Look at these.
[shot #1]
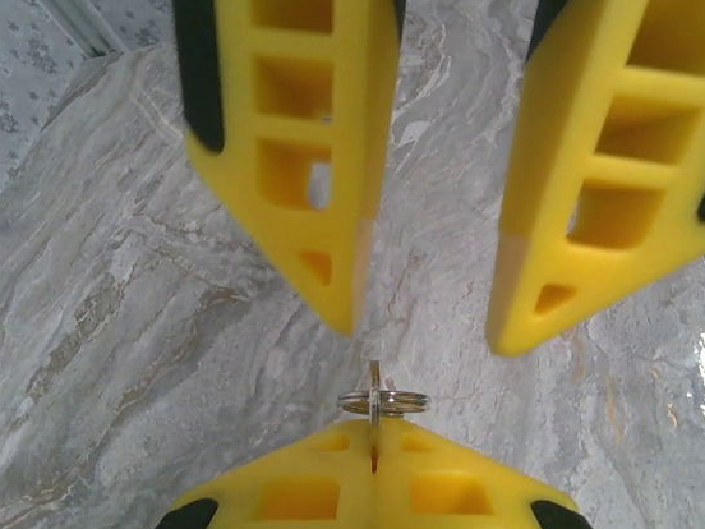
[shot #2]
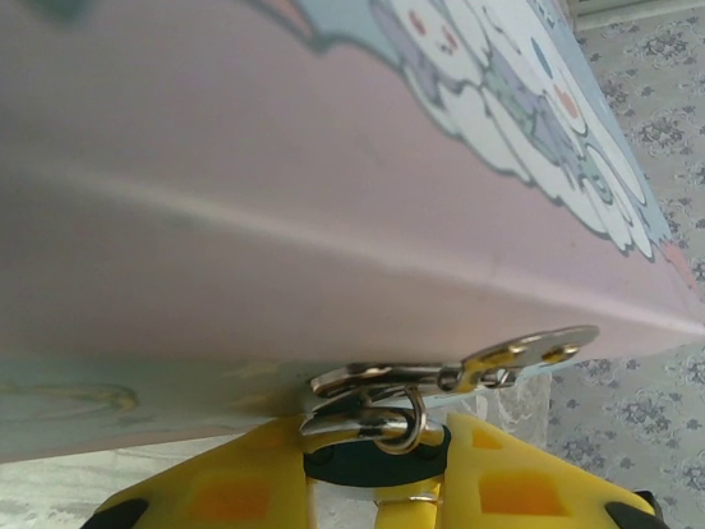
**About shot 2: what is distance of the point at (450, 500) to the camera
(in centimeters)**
Close to 6.4 cm.

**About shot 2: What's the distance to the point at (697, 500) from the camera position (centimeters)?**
I'd estimate 52.3 cm.

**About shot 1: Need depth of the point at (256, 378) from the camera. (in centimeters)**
About 36.0 cm.

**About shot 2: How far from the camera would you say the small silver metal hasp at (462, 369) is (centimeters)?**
It's about 7.8 cm away.

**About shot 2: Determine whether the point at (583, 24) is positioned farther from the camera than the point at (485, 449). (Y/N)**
Y

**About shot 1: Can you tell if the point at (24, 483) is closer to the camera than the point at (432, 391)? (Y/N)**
N

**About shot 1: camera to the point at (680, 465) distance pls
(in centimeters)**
I'd estimate 26.1 cm.

